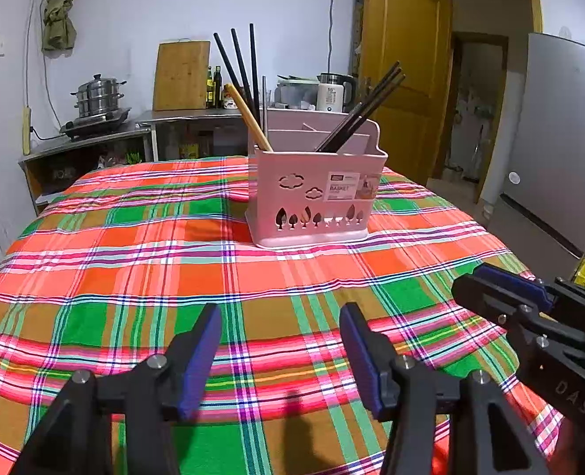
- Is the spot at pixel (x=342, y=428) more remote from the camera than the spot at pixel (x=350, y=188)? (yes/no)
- no
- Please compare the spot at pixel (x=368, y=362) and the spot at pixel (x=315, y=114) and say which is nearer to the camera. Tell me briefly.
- It looks like the spot at pixel (x=368, y=362) is nearer.
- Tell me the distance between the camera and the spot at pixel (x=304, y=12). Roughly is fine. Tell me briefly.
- Approximately 131 centimetres.
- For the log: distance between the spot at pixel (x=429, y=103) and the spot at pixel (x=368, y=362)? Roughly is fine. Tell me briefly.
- ~207 centimetres
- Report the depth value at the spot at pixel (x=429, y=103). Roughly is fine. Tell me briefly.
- Somewhere near 161 centimetres.
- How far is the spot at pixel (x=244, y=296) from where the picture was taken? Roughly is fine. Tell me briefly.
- It's roughly 23 centimetres from the lens.
